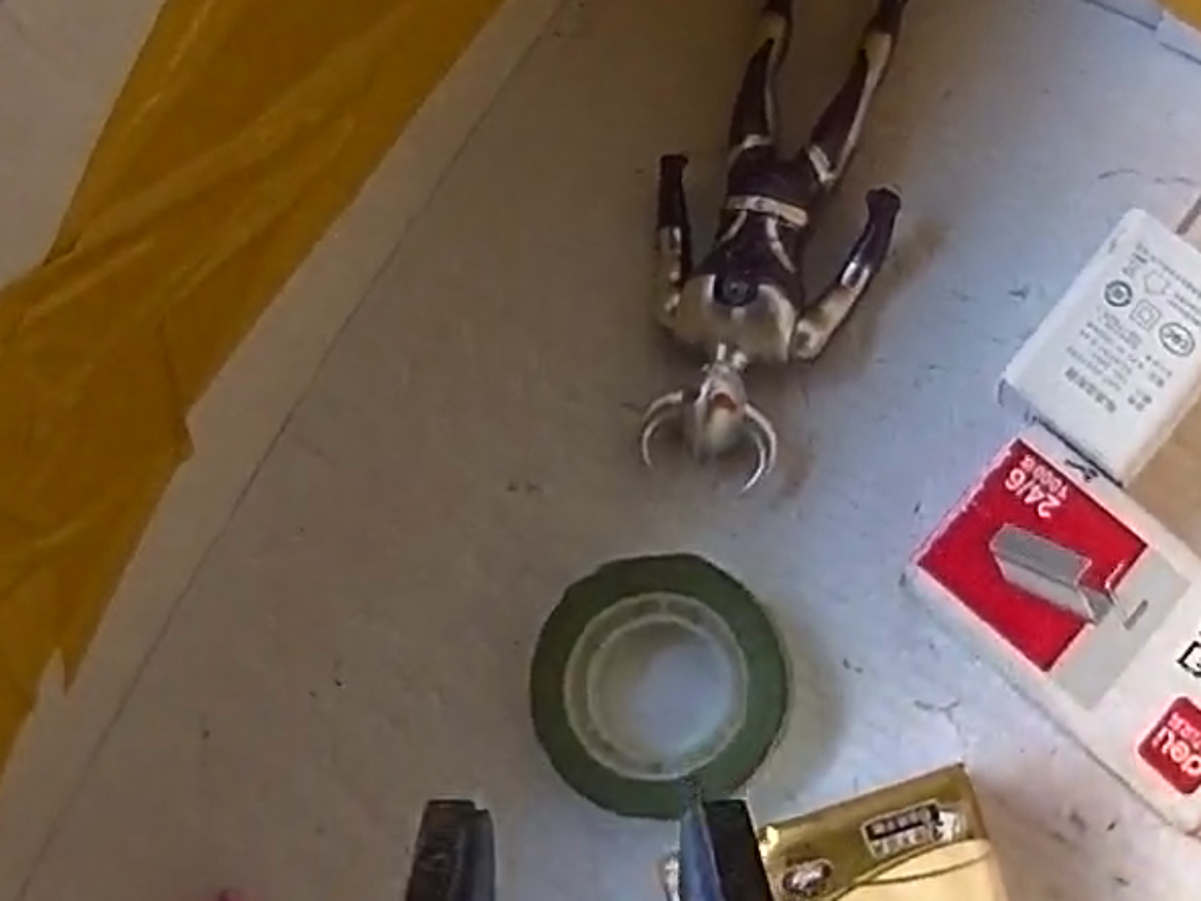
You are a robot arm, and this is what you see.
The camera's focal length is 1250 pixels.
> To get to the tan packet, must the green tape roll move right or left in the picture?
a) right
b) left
a
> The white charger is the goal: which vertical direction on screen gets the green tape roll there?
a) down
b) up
b
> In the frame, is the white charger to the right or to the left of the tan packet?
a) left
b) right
b
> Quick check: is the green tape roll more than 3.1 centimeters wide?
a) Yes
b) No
a
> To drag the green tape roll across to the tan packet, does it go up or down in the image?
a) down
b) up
a
